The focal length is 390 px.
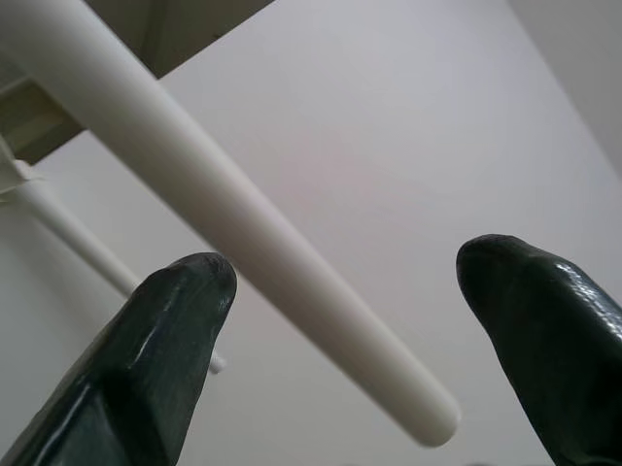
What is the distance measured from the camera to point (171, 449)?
0.066 metres

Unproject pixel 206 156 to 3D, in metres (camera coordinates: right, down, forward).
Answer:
(-0.027, -0.017, 0.099)

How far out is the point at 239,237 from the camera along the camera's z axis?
0.334ft

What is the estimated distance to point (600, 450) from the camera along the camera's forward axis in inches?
2.37

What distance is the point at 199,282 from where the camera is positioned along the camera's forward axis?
3.03 inches

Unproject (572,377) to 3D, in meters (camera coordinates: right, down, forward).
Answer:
(0.041, 0.024, 0.062)

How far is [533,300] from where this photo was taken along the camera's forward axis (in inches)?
2.80

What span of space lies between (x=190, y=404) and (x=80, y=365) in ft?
0.076

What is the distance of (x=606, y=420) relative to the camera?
5.9 cm

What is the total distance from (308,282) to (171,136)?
52 millimetres

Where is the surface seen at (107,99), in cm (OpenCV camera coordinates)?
(-4.8, -2.9, 9.1)

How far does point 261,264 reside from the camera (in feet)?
0.344

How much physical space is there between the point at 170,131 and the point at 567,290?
90 millimetres

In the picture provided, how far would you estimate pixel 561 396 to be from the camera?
64mm

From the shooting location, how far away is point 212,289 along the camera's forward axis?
0.082 metres

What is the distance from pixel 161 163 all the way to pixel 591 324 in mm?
92

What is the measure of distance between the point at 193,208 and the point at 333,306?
0.155ft

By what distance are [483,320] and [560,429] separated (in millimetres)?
28
